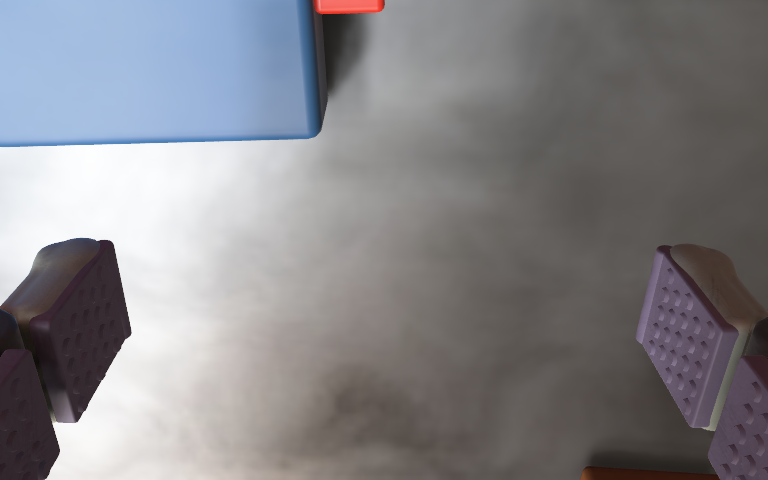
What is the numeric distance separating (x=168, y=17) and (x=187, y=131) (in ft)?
0.10

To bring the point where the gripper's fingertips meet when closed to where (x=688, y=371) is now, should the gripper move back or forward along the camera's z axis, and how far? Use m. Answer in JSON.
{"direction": "back", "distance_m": 0.018}

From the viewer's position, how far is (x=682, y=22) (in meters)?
0.20

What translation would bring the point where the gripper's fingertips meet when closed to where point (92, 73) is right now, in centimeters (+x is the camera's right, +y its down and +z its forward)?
(-7.6, -5.3, 3.7)

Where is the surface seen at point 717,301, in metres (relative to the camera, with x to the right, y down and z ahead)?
(0.057, 0.010, 0.116)

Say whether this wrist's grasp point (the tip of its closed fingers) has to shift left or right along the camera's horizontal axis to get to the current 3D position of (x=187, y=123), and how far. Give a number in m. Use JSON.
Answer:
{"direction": "left", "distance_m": 0.053}

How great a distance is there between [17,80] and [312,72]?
7.7 centimetres

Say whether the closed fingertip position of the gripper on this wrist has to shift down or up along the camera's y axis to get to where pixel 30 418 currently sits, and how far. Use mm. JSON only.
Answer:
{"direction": "down", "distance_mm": 17}

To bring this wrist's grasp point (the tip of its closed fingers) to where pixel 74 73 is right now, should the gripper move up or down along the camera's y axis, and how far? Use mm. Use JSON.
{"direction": "up", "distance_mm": 53}

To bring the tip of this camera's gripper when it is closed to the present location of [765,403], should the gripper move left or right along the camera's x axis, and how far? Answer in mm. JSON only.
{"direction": "right", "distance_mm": 55}

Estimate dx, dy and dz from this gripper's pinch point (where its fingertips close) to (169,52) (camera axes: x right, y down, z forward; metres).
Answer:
(-0.055, -0.058, 0.035)

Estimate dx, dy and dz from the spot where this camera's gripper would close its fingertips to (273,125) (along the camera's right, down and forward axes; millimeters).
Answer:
(-30, -41, 44)

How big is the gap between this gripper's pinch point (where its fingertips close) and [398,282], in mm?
104

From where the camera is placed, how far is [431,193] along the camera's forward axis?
226 millimetres

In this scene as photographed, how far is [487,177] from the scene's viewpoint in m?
0.22

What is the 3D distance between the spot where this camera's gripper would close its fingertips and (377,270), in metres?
0.10

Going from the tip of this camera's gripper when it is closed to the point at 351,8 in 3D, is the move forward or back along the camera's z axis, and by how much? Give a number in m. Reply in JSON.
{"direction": "forward", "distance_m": 0.033}

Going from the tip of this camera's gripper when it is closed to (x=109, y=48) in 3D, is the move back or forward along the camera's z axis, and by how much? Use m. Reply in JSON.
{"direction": "forward", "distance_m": 0.034}

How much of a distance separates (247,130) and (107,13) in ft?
0.14

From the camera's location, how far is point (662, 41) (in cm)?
20.2
